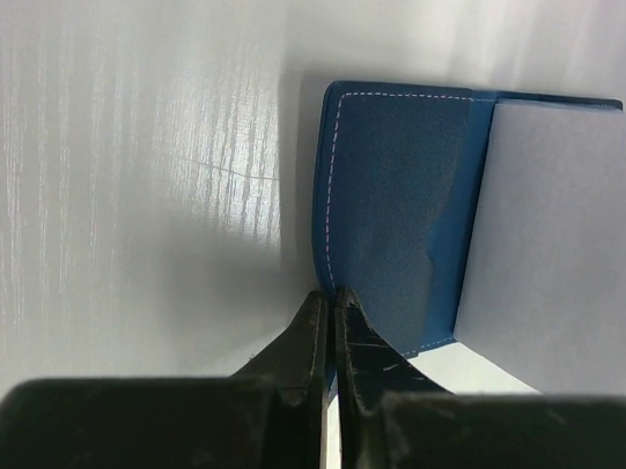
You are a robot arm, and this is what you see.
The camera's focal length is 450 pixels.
1. Tell me the distance between the camera and the point at x=583, y=322. Measure in centimetres.
Roughly 14.3 centimeters from the viewpoint.
2. Tell me the distance between the camera and the point at x=144, y=69. Measure in centimetres.
Roughly 10.6 centimeters from the viewpoint.
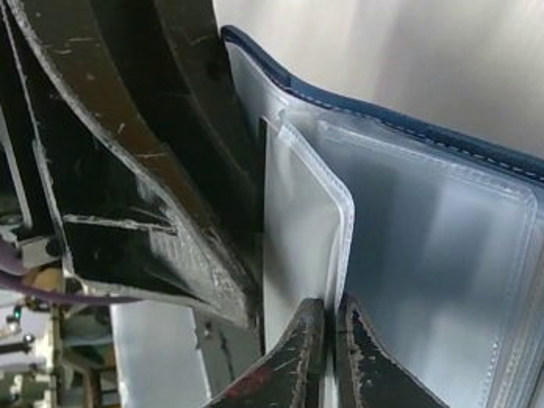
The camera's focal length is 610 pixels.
3. Tell me the distance between the camera and the point at x=163, y=13. Measure in centimetres.
Roughly 19.6 centimeters from the viewpoint.
4. Tell me the distance between the camera and the point at x=44, y=239. Measure in centimetres.
Roughly 21.6 centimeters from the viewpoint.
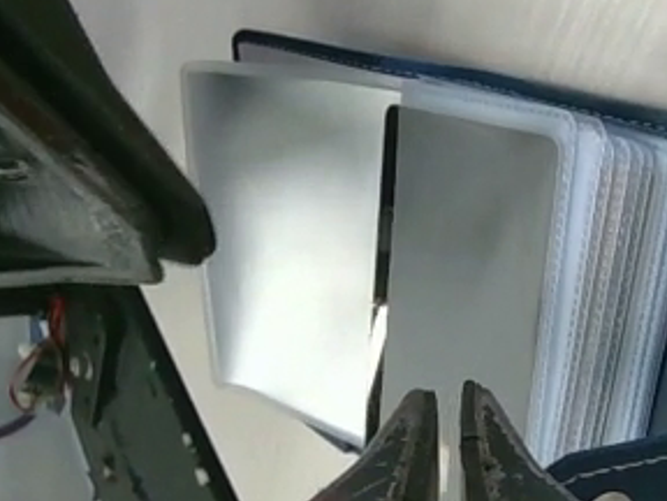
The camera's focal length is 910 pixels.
5. Tell me the distance between the camera and the point at x=100, y=485. Measure in centimetres.
Roughly 47.2 centimeters from the viewpoint.
6. Tell me the distance between the camera and the point at x=163, y=1. Measure in centimetres.
Roughly 36.7 centimeters from the viewpoint.
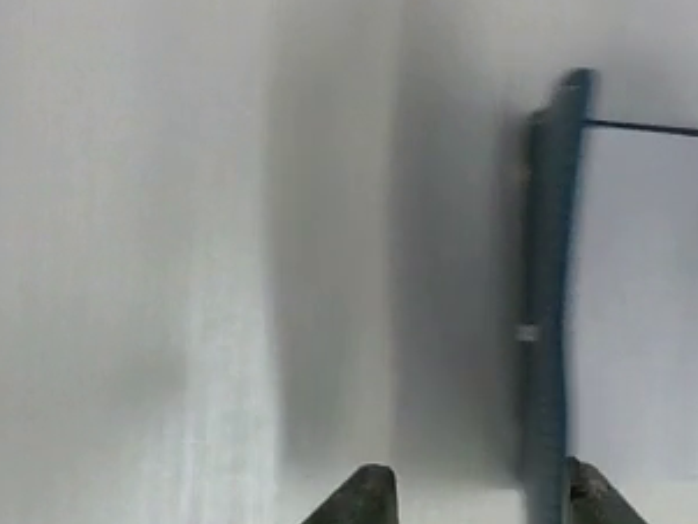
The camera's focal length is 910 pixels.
7. Tell me the distance between the camera and the point at x=140, y=434. Measure in centimetres.
Roughly 19.6 centimeters from the viewpoint.
8. Tell me the distance between the camera and the point at x=462, y=413. Measure in centimetres.
Roughly 23.5 centimeters from the viewpoint.
